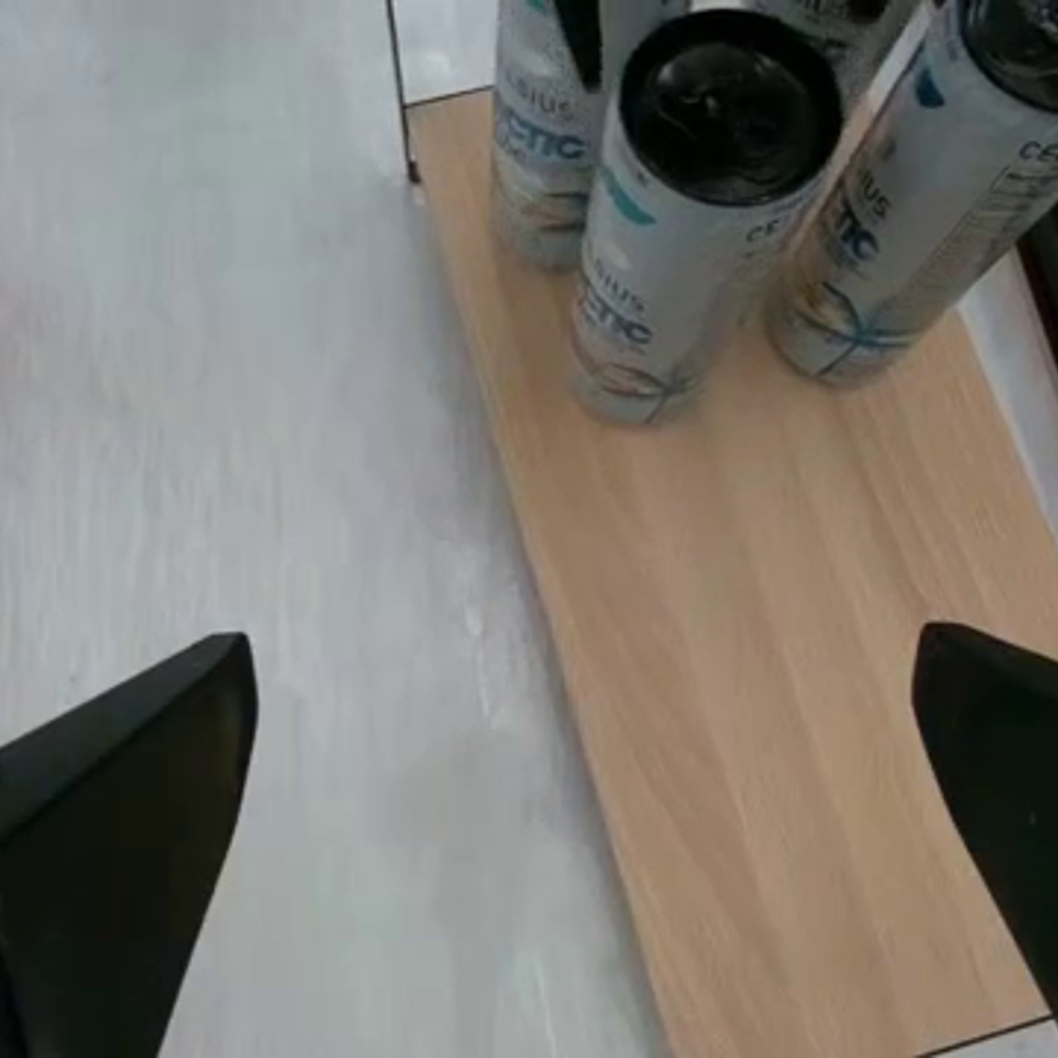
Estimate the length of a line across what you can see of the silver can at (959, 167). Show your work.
Physical size ≈ 5.3 cm
Endpoints: (891, 101), (1024, 229)
Size in the image = √((1024 - 891)² + (229 - 101)²) = 185 px
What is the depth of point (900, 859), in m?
0.339
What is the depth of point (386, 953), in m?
0.371
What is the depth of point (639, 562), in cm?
36.5
